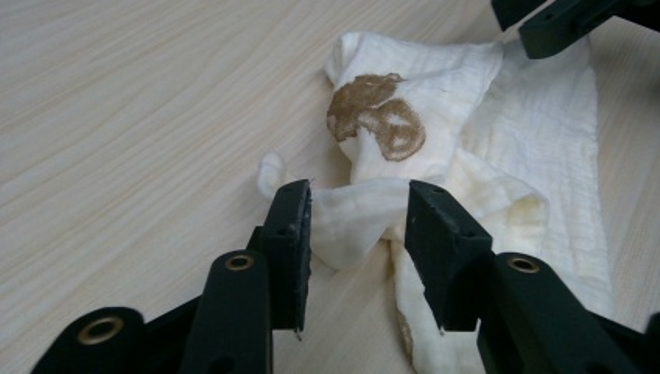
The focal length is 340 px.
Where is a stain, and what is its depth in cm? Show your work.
Location: (365, 108)
Edge pixels: (335, 137), (409, 106)
Apparent span = √((409 − 335)² + (137 − 106)²) = 80 px
Real span ≈ 3.6 cm
Distance = focal length × real span ÷ apparent span = 340 × 3.6 ÷ 80 = 15.3 cm
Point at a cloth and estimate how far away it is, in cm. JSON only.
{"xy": [466, 117], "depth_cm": 15.7}
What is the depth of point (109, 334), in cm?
5.5
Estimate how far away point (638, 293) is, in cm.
15.4
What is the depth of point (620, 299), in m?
0.15
